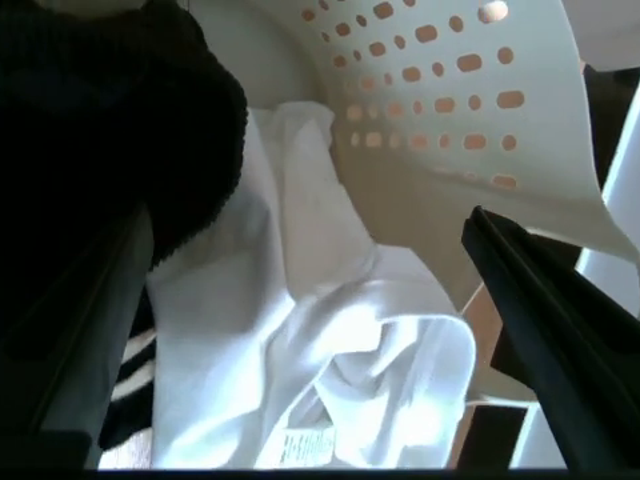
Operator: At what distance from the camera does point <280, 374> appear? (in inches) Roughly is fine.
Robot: 8 in or so.
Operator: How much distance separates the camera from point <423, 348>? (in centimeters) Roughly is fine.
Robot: About 22 cm.
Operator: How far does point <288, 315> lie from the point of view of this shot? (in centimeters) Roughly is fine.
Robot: The depth is 19 cm.
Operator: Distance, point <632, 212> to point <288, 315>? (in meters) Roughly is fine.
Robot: Roughly 0.75 m.
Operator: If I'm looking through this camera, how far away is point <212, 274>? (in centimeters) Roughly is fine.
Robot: Roughly 21 cm from the viewpoint.
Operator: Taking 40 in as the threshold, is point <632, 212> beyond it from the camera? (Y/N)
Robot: N
